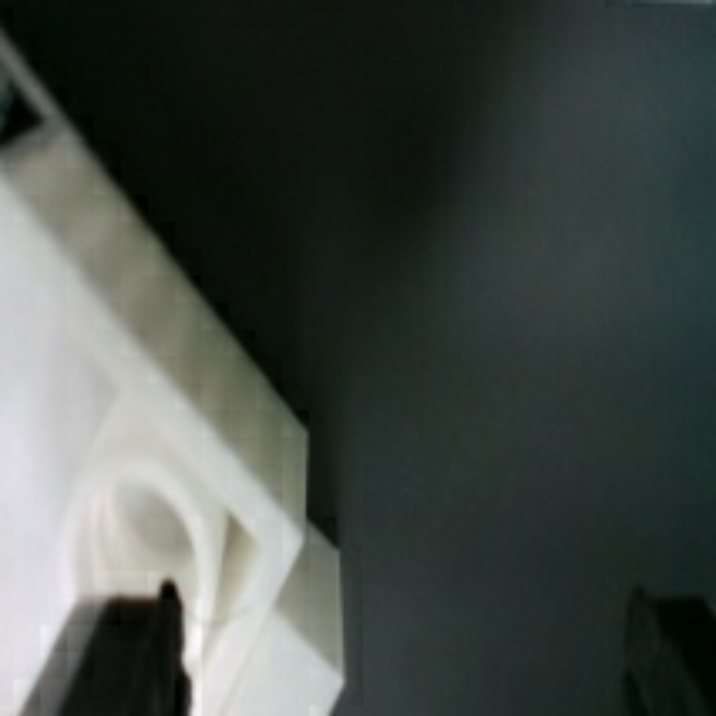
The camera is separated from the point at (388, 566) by 6 in.
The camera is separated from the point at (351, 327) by 6 in.
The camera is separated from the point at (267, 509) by 5 in.
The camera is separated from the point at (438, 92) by 5 in.
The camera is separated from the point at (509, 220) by 5 in.
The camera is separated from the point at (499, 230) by 5 in.
